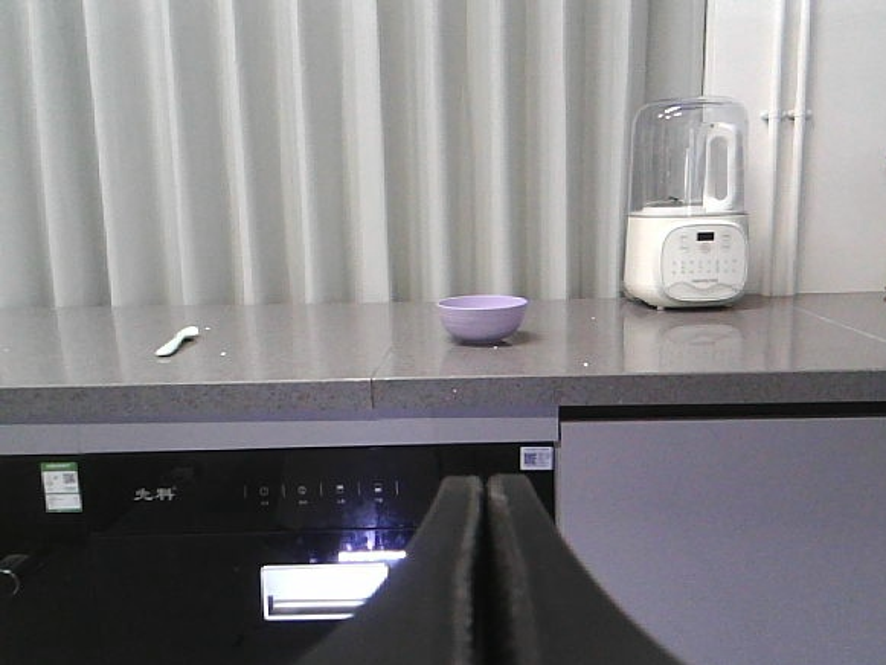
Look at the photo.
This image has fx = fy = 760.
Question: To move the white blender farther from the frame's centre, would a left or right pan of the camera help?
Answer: left

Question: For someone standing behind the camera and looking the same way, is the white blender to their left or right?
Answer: right

